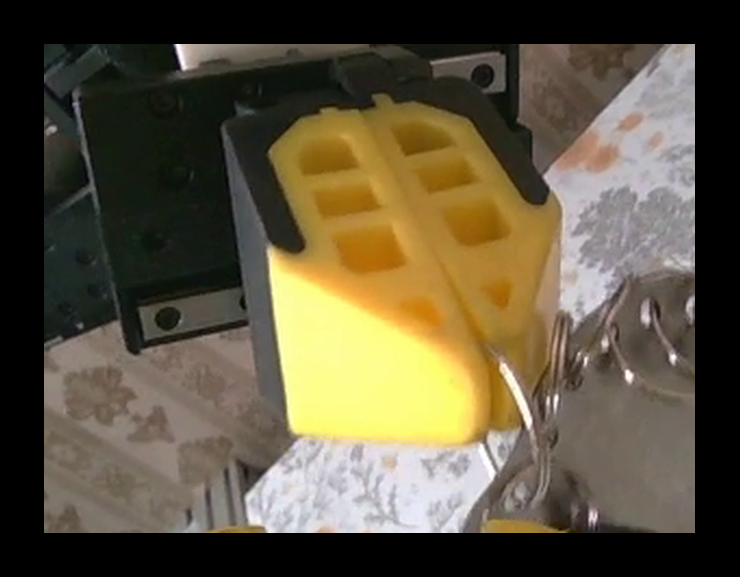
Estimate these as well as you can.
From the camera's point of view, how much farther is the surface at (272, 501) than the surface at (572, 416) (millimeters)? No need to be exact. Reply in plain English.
Along the optical axis, the surface at (272, 501) is offset behind the surface at (572, 416) by 657 millimeters.
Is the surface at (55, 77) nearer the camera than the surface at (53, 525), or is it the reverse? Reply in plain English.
Comparing how far the surface at (55, 77) and the surface at (53, 525) are from the camera, the nearer is the surface at (55, 77).
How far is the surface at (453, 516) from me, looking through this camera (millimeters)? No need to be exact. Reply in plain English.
The surface at (453, 516) sits 599 millimeters from the camera.
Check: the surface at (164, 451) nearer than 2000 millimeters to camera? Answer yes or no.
yes
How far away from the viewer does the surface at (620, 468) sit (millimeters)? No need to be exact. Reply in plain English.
The surface at (620, 468) appears at a camera distance of 127 millimeters.
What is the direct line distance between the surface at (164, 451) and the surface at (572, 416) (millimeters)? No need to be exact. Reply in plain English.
The surface at (164, 451) and the surface at (572, 416) sit about 785 millimeters from each other.
